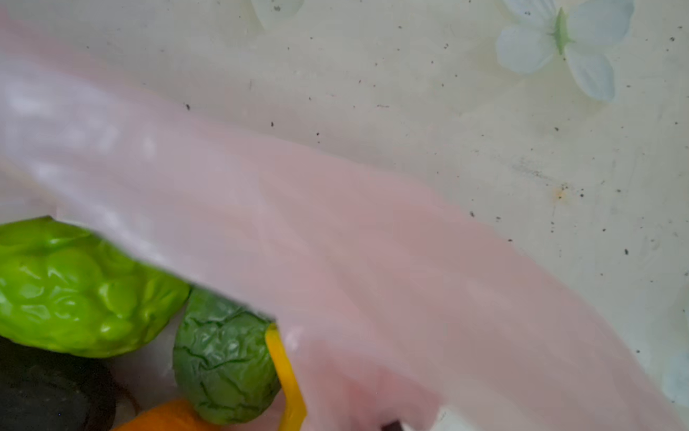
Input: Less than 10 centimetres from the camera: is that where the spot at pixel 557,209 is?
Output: nope
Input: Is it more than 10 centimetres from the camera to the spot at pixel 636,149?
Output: yep
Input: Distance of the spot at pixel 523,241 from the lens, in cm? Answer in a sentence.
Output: The depth of the spot at pixel 523,241 is 21.1 centimetres.
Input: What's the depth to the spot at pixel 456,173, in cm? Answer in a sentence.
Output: The spot at pixel 456,173 is at a depth of 21.4 centimetres.
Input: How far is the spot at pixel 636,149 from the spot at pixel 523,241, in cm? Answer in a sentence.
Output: The spot at pixel 523,241 lies at a distance from the spot at pixel 636,149 of about 10.4 centimetres.
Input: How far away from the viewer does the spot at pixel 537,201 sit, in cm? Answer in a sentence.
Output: The distance from the camera to the spot at pixel 537,201 is 21.6 centimetres.
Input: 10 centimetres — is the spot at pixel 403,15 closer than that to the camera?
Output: nope
